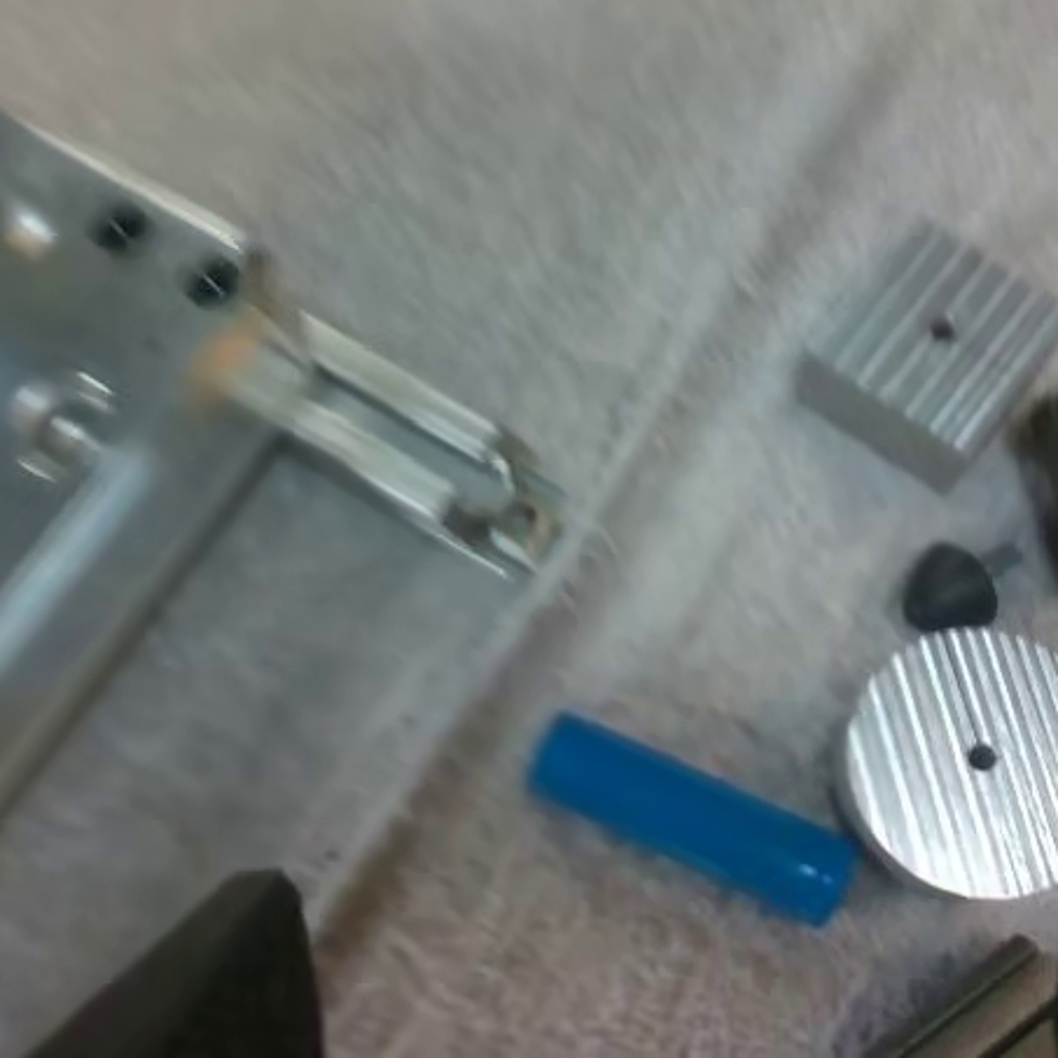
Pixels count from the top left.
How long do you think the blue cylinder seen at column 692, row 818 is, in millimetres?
63 mm
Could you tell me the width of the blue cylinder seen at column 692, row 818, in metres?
0.016 m
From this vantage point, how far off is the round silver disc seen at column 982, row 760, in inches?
10.0 in
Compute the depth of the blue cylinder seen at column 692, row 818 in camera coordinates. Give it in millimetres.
264 mm
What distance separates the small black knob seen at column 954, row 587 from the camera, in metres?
0.280 m
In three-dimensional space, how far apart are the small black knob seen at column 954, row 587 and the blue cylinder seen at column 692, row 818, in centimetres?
6.9 cm
